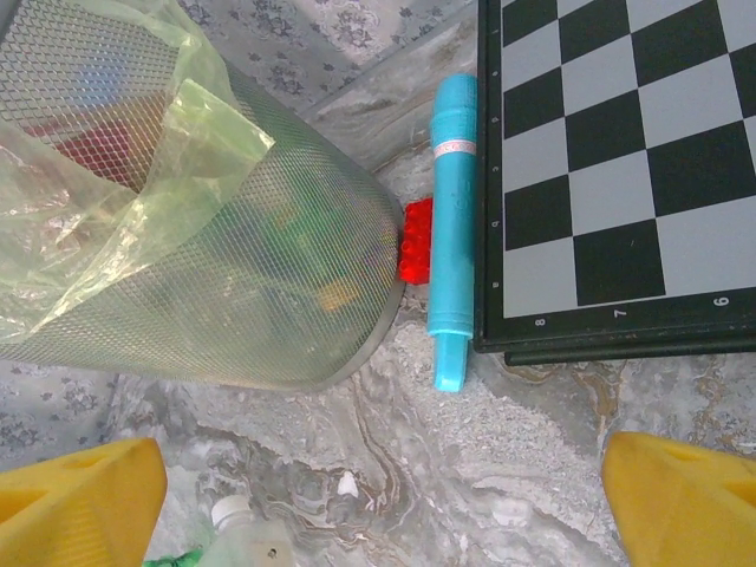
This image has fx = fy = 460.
Centering the claw on the teal tube @ column 455, row 111 means moving it 5.6 cm to the right and 4.3 cm up.
To line the gripper up with the checkerboard @ column 618, row 144, it should move 12.8 cm to the right and 3.5 cm up.
The distance between the camera and the teal tube @ column 455, row 111 comes out to 33.7 cm.
